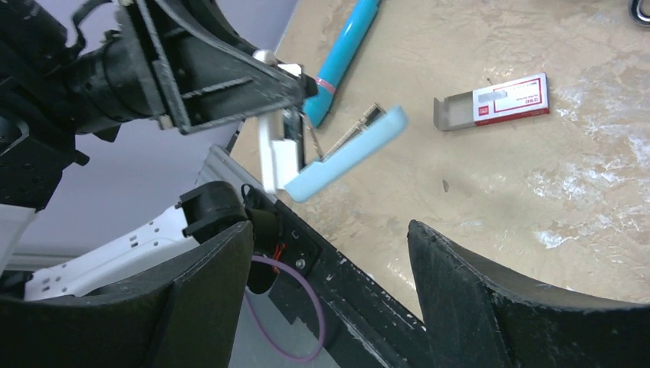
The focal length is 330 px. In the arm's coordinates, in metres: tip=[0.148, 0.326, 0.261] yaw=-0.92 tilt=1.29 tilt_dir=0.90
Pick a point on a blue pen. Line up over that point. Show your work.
Blue pen: at (346, 50)
Spot straight below the gripper: (492, 287)
Gap right in the image ≈ -0.125 m
Gap up in the image ≈ 0.334 m
Image right, in the arm's axes = (cos(yaw), sin(yaw)) = (cos(-0.92), sin(-0.92)) = (0.606, -0.796)
Image up, in the arm's axes = (-sin(yaw), cos(yaw)) = (0.796, 0.606)
Move = gap right × image right + gap up × image up = -0.125 × (0.606, -0.796) + 0.334 × (0.796, 0.606) = (0.190, 0.302) m
New position = tip + move = (0.148, 0.326) + (0.190, 0.302) = (0.338, 0.628) m
Distance to move = √(0.190² + 0.302²) = 0.357 m
Lined up to begin with (within 0.02 m)? 0.357 ≥ 0.02, so no
